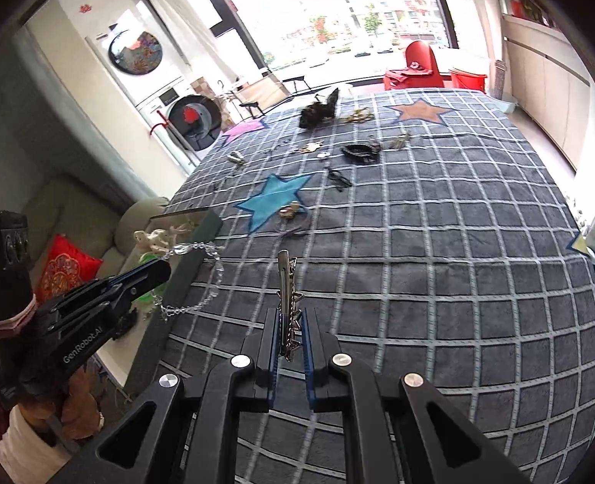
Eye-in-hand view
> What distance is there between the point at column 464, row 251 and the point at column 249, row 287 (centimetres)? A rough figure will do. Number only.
23
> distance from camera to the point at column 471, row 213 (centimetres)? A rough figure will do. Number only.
21
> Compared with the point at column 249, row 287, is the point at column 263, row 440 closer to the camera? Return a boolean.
True
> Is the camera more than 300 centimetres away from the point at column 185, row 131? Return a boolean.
False
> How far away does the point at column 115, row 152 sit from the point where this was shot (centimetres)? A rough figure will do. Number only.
80
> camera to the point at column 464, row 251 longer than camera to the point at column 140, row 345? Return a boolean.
False
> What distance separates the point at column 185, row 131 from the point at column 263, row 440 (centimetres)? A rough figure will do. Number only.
197
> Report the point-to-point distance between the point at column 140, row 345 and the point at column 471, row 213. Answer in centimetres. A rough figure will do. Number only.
41
